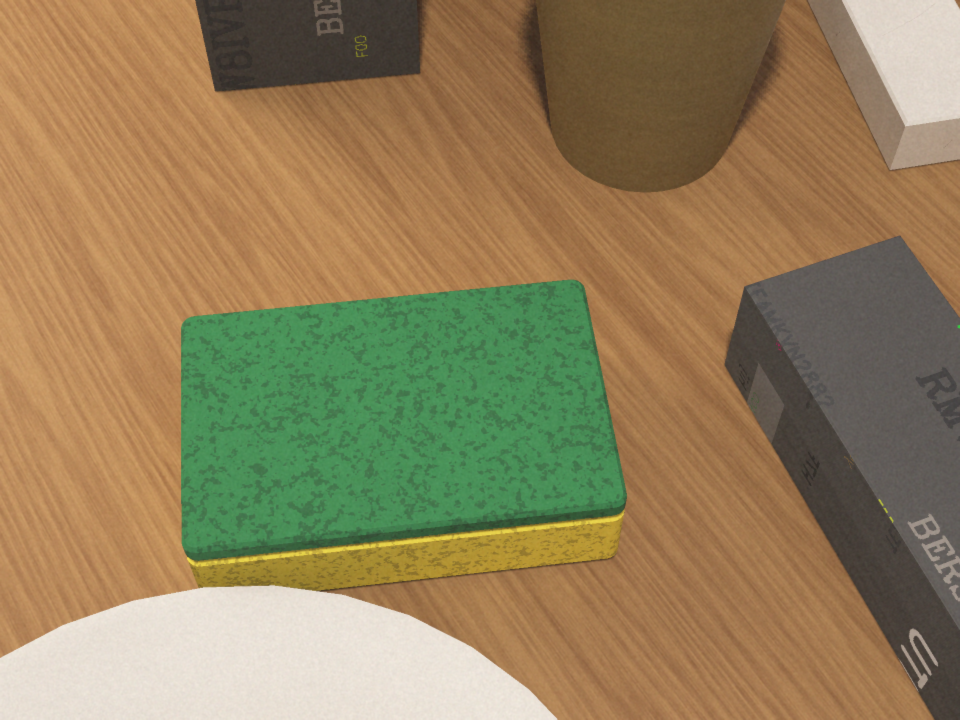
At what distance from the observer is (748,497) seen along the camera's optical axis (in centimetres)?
36.9

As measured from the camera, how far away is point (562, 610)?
1.150 ft

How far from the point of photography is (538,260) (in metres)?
0.413

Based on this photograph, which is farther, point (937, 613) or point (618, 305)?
point (618, 305)

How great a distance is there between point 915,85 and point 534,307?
0.148m

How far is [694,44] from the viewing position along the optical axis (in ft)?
1.206

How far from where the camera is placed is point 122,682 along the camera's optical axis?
1.064ft

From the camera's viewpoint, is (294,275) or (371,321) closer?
(371,321)

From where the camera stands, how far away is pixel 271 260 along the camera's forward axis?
0.413 metres

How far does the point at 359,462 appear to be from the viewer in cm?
34.0

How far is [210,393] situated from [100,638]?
0.065m

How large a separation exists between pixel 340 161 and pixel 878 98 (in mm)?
167

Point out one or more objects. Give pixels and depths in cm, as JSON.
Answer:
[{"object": "sponge", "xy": [396, 439], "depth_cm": 34.4}]

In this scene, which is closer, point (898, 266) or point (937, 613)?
point (937, 613)

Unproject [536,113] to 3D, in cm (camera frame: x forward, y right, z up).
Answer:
(44.7, 1.8, 7.8)

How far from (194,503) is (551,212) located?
149 millimetres

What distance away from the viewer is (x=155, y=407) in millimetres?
384

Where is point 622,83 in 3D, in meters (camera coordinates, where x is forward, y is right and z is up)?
(0.384, 0.039, 0.076)
